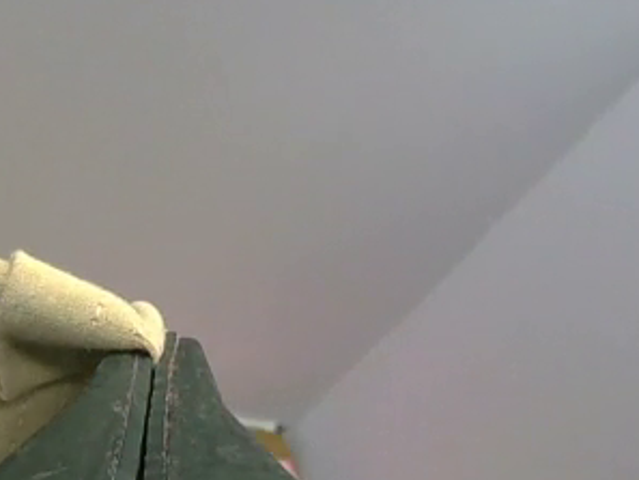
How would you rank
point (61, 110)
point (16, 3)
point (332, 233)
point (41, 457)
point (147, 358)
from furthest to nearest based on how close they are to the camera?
point (332, 233) → point (61, 110) → point (16, 3) → point (147, 358) → point (41, 457)

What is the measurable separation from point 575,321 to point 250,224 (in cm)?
39.1

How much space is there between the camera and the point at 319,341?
115.2 centimetres

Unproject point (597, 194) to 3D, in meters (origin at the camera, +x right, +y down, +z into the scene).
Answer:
(0.316, -0.052, 1.030)

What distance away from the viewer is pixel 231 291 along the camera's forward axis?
1005 mm

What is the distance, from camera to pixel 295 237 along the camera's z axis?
0.981 metres

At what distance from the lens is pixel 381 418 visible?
116.5 centimetres

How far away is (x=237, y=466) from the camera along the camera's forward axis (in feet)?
0.281

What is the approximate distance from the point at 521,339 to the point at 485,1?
41.6 centimetres

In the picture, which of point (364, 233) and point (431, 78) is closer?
point (431, 78)

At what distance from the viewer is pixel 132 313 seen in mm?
136

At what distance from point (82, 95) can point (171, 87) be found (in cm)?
8.2

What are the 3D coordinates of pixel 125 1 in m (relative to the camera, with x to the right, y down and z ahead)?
(-0.161, -0.198, 0.685)

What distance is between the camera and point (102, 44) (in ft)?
2.305

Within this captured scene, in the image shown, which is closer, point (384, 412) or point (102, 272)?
point (102, 272)

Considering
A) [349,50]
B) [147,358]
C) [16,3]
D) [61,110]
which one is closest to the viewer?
[147,358]

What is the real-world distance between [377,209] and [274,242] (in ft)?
0.417

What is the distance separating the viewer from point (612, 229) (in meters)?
1.008

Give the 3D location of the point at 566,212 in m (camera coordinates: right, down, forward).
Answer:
(0.289, -0.033, 1.053)

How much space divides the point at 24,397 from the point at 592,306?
0.935 meters

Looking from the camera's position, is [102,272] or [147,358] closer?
[147,358]

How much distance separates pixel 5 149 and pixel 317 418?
2.210 feet

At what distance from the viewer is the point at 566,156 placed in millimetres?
1067
